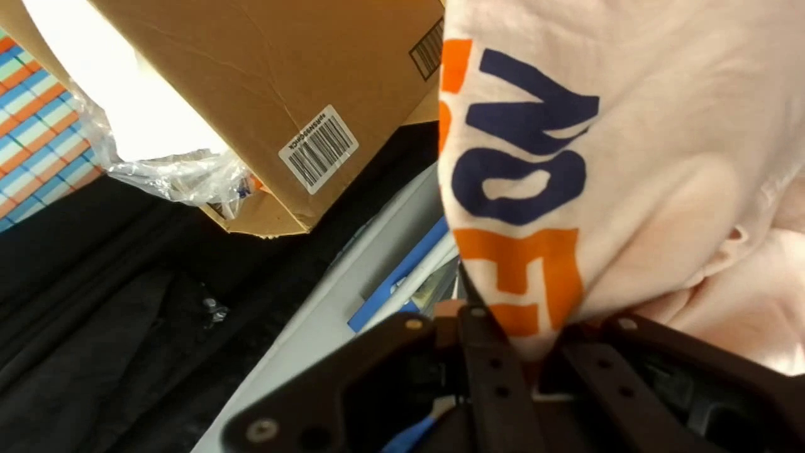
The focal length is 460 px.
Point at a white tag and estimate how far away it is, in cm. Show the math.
Position in the image: (322, 146)
Edges: (302, 130), (338, 167)
Size in the image = sqrt((338 - 302)**2 + (167 - 130)**2) = 52 px
True size ~ 4.9 cm
Depth = focal length * true size / size in the image = 460 * 4.9 / 52 = 43.3 cm
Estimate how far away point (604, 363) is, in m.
0.098
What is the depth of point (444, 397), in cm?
12.5
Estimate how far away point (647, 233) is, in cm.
12.7
